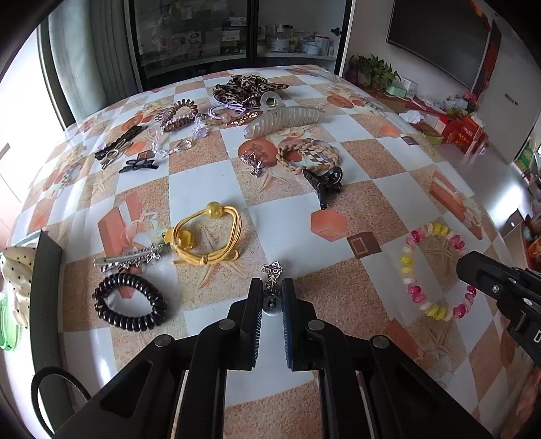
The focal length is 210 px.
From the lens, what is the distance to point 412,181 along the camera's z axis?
19.4cm

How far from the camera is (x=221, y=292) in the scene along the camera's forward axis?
0.127 m

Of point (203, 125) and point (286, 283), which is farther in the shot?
point (203, 125)

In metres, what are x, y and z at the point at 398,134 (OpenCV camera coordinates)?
(0.182, -0.140, 0.240)

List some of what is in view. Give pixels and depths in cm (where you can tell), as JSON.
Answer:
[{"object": "braided bracelet", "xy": [308, 155]}, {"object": "small silver charm", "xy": [272, 272], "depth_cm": 13.5}, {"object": "dark-walled box", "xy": [46, 287]}, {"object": "black coil tie", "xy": [130, 304]}, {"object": "silver clip", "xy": [128, 260], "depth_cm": 12.7}, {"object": "checked tablecloth", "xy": [210, 189], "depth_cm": 17.3}]

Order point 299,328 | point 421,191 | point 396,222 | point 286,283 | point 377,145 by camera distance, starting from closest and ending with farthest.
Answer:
point 299,328 < point 286,283 < point 396,222 < point 421,191 < point 377,145

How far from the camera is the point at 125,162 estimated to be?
0.196 meters

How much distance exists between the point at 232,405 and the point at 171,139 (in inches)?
10.58

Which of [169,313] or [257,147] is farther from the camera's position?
[257,147]

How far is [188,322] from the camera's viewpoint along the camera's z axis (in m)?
0.115

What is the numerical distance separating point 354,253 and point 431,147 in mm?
249

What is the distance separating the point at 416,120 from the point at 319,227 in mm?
1421

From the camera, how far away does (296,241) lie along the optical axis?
0.490 ft

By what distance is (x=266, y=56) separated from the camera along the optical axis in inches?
26.03

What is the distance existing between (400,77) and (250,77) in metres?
1.711

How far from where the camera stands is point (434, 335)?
0.109 m

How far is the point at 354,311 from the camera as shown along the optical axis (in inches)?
4.84

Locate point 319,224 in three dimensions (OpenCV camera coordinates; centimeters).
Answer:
(3.6, -0.5, 15.9)
